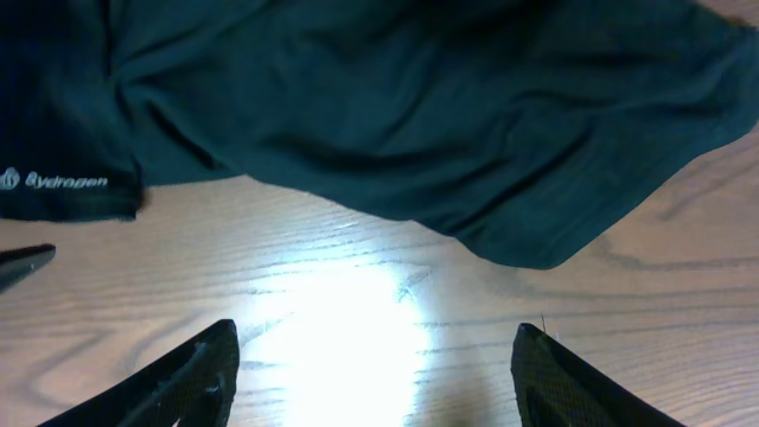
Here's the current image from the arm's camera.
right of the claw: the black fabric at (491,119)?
yep
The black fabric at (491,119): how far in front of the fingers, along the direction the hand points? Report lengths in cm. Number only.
21.3
